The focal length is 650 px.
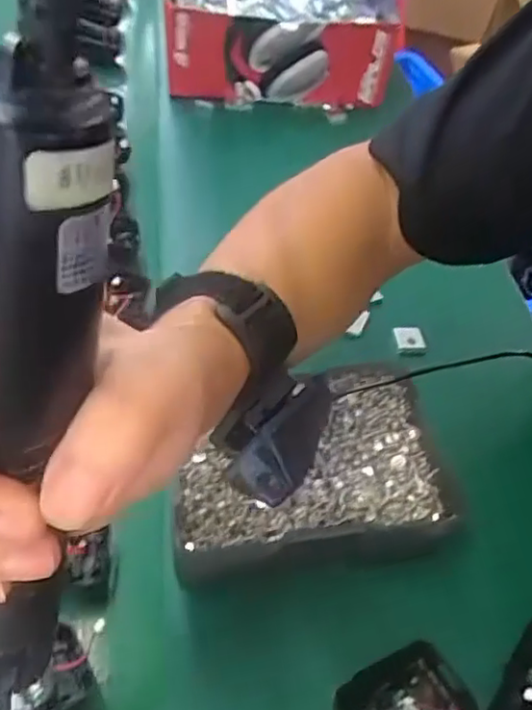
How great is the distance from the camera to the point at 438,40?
158.4cm

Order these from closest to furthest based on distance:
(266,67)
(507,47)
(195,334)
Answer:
(195,334)
(507,47)
(266,67)

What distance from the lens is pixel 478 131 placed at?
0.30 metres

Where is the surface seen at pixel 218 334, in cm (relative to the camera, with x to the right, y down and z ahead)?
(-1.8, -0.8, 25.1)

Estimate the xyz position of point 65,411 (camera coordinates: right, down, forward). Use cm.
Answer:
(-5.1, 1.5, 16.3)

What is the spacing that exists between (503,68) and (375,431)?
198 millimetres

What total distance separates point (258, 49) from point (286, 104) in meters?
0.06

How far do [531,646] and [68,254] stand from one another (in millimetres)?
315

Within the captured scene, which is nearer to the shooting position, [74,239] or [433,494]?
[74,239]

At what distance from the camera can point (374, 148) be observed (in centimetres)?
34.4

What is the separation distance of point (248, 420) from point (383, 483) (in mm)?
126

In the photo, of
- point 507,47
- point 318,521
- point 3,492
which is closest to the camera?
point 3,492

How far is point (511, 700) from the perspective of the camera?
12.39 inches

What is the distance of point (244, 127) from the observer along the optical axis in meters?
0.69

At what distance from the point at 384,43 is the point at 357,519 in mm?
542

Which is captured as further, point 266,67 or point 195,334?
point 266,67

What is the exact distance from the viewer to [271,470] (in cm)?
26.3

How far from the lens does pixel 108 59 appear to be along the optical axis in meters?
0.76

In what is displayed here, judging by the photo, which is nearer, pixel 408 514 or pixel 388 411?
pixel 408 514

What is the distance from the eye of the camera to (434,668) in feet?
1.03

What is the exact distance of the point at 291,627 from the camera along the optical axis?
376 mm

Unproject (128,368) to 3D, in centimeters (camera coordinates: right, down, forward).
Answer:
(-3.5, 0.4, 16.4)

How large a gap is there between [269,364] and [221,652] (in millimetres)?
191
